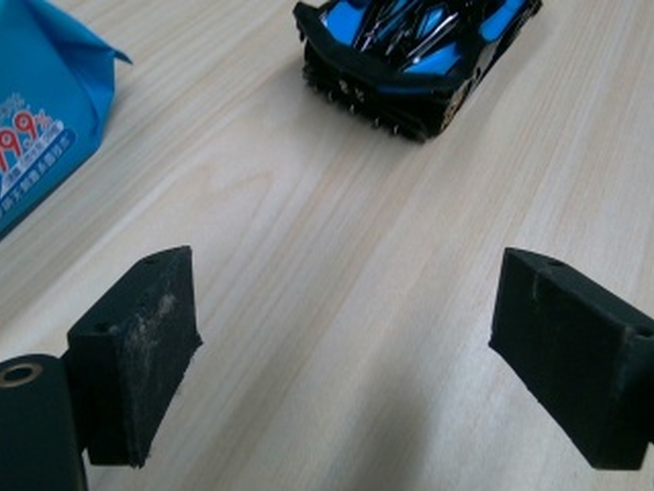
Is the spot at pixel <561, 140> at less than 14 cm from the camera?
no

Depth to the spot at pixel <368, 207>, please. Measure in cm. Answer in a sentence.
The distance from the camera to the spot at pixel <368, 207> is 16.0 cm.

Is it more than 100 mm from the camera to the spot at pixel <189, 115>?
yes

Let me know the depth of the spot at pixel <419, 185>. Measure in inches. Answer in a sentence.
Measured from the camera, the spot at pixel <419, 185> is 6.6 in away.

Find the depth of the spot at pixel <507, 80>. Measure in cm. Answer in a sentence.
The camera is separated from the spot at pixel <507, 80> by 20.2 cm.

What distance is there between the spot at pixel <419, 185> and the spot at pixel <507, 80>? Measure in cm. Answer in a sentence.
Measured in 3D, the distance from the spot at pixel <419, 185> to the spot at pixel <507, 80> is 7.8 cm.

